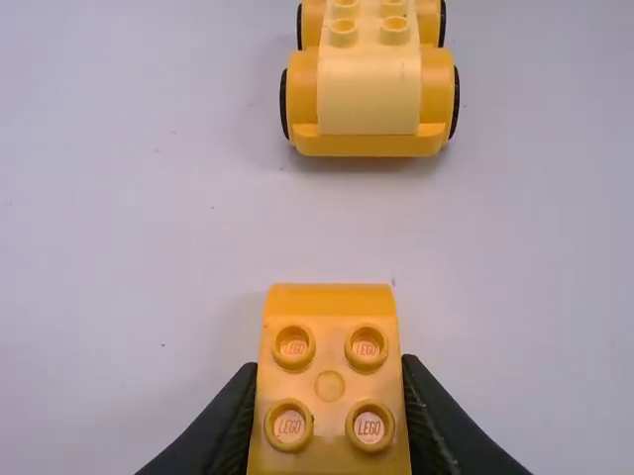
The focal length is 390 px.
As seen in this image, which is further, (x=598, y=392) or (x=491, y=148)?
(x=491, y=148)

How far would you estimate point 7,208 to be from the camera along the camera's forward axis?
14.7 cm

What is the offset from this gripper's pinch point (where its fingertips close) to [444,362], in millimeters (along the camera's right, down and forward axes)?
(32, -1, 11)

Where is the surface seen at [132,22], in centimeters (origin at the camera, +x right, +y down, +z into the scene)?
(-11.1, -12.6, 22.0)

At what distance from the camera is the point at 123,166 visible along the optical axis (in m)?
0.155

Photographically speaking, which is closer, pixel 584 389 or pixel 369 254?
pixel 584 389

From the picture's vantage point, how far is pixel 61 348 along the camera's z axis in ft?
0.375

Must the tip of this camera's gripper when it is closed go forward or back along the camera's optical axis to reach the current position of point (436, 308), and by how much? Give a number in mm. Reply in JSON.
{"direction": "forward", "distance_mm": 20}

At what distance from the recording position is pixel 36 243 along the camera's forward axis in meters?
0.136

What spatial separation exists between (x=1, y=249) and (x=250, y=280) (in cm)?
9.2

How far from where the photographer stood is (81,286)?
0.412 ft

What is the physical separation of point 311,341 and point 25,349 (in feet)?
0.302

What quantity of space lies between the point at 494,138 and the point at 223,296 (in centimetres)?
11.8

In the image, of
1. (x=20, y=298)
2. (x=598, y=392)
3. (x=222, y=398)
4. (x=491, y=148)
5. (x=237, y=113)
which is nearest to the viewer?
(x=222, y=398)

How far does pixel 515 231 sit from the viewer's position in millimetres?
127

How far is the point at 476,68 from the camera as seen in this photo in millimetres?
177

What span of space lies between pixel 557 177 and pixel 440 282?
0.208ft

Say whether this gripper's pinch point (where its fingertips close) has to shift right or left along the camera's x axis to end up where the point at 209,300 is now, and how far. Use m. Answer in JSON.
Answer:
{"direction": "left", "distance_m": 0.037}

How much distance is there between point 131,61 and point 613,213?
0.737ft

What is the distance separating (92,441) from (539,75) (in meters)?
0.213

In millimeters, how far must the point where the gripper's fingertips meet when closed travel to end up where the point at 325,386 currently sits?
12

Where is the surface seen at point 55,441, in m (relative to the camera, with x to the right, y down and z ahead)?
(-0.071, 0.053, 0.100)

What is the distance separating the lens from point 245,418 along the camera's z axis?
74 mm

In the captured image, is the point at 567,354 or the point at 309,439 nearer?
the point at 309,439

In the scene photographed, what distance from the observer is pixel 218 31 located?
0.208 meters

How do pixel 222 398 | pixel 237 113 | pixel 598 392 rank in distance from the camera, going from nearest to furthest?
pixel 222 398 < pixel 598 392 < pixel 237 113

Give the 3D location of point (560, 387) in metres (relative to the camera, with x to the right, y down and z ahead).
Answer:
(0.061, 0.038, 0.100)
